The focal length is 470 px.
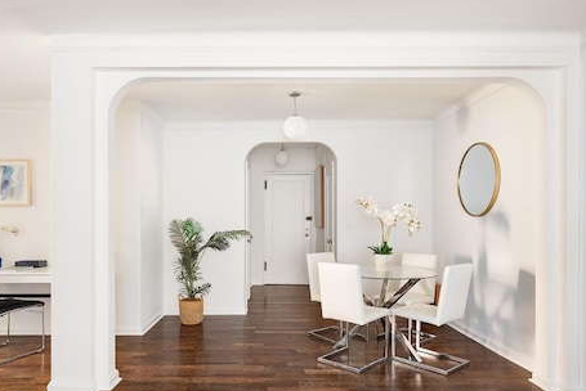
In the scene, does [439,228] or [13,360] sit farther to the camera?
[439,228]

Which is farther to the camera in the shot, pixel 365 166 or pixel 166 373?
pixel 365 166

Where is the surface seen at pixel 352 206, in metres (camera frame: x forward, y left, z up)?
(6.18, -0.75, -0.15)

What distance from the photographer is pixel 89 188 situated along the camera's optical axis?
319 cm

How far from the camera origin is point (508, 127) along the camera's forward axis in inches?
170

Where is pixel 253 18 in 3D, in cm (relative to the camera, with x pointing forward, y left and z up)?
(303, 26, 111)

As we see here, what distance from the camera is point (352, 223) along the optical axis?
20.3ft

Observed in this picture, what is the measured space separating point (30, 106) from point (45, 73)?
3.56 ft

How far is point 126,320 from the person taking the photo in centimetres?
478

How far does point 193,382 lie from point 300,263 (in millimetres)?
5215

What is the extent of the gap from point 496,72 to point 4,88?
13.9ft

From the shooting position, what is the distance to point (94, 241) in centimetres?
322

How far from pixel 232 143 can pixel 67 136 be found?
2956 millimetres

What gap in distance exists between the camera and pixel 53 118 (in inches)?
126

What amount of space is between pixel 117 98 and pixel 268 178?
526 cm

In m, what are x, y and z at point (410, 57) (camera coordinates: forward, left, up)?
(3.40, -0.80, 0.95)

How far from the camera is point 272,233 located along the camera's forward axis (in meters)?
8.56

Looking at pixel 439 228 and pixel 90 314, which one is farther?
pixel 439 228

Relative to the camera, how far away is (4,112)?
4.87 meters

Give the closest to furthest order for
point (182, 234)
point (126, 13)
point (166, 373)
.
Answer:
1. point (126, 13)
2. point (166, 373)
3. point (182, 234)

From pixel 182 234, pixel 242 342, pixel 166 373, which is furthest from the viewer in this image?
pixel 182 234

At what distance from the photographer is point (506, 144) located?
4.35 meters

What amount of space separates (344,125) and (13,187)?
12.9ft
